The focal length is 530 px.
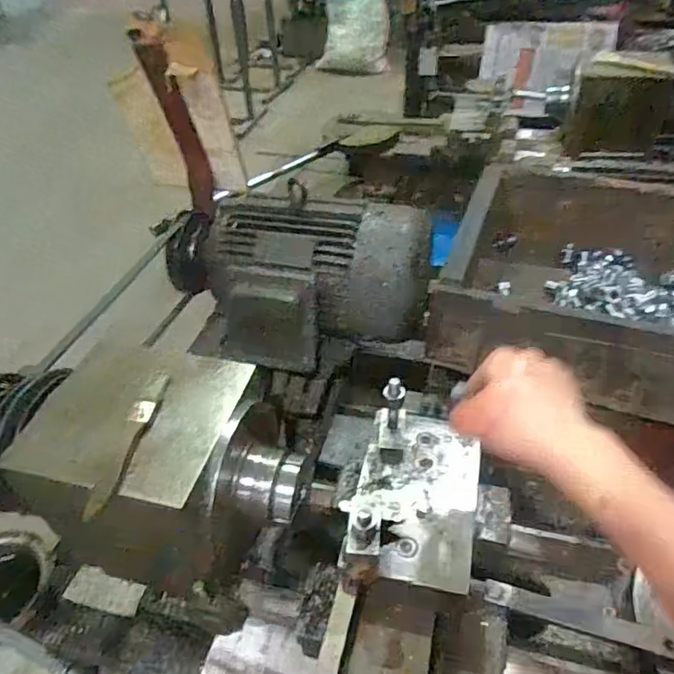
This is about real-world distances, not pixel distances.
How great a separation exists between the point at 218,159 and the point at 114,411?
23.96 inches

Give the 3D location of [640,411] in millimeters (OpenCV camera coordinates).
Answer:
(334, 82, 581)

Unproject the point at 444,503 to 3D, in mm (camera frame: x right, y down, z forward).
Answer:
(103, 159, 503)

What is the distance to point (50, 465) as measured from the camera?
0.446 m

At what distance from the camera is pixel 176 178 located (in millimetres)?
1031

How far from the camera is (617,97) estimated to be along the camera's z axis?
112.3 centimetres

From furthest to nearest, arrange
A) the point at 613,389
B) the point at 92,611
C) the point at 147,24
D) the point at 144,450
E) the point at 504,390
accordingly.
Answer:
the point at 147,24, the point at 92,611, the point at 613,389, the point at 144,450, the point at 504,390

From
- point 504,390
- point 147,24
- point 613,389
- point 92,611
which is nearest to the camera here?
point 504,390

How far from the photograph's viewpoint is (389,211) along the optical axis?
2.402 feet

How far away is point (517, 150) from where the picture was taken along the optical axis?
3.882ft

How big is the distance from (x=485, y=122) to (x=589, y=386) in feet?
2.594

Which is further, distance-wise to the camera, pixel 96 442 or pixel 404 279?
pixel 404 279

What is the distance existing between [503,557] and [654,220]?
0.548 metres

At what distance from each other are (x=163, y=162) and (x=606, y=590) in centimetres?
94.9

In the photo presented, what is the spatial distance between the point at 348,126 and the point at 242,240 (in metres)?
0.711

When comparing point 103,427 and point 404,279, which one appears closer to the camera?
point 103,427

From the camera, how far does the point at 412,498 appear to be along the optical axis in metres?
0.509

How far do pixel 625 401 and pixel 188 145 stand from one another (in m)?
0.789

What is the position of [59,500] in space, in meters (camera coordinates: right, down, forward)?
(-0.292, 0.172, 0.554)

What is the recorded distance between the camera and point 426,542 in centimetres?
47.5

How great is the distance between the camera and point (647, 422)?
0.584 m

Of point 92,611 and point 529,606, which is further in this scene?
point 92,611

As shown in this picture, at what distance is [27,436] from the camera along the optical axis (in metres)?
0.467
